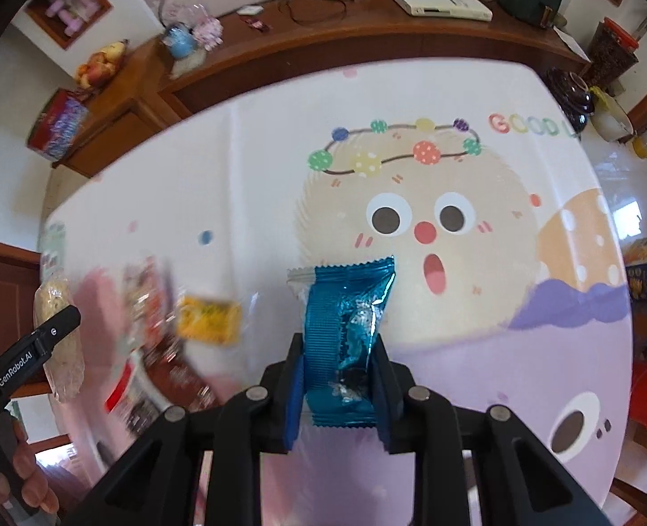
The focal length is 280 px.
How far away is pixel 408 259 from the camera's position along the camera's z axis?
0.161 metres

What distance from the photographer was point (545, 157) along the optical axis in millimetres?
156

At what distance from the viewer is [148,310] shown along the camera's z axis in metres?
0.148

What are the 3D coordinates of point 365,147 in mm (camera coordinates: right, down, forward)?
(29, -80, 177)

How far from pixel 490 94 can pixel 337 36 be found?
676mm

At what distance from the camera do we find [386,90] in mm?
184

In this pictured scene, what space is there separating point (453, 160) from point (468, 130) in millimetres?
34

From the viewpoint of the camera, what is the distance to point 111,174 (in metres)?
0.219

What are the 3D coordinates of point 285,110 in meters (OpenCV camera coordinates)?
(-0.032, -0.121, 0.193)

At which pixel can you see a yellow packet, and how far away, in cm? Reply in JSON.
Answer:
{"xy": [207, 320], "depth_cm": 15.5}

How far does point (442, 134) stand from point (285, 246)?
0.456 feet

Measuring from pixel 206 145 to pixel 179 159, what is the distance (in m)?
0.029

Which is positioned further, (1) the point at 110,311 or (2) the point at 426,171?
(1) the point at 110,311

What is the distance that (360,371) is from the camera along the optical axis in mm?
100

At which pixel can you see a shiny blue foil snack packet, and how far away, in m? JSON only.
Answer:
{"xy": [344, 325], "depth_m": 0.102}

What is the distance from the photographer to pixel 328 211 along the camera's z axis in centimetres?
17.3

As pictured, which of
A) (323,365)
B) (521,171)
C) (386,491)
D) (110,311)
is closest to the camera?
(323,365)

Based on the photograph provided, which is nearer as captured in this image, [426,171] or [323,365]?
[323,365]

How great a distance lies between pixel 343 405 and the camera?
9.9 cm
